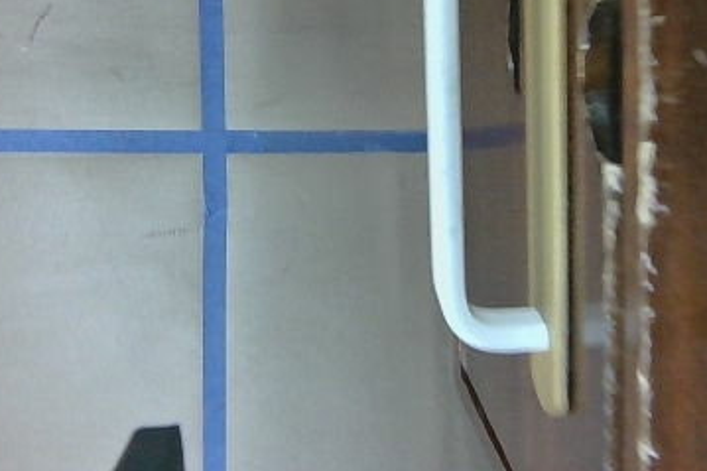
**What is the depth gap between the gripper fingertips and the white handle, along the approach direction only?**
approx. 9.1 centimetres

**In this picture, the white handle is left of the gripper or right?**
right

